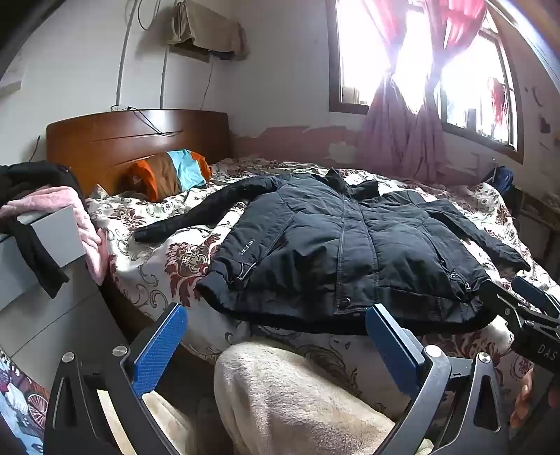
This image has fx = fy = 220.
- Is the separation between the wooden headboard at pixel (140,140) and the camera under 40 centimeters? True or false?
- false
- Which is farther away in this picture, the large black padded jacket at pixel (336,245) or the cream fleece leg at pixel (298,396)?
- It's the large black padded jacket.
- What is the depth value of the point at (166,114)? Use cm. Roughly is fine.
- Roughly 103 centimeters from the viewpoint.
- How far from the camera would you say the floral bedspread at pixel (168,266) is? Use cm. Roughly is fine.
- Its depth is about 36 centimeters.
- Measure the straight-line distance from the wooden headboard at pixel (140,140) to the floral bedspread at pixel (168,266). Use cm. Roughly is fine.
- Estimated: 99 centimeters.
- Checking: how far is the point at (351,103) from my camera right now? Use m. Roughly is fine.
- Approximately 1.26 meters.
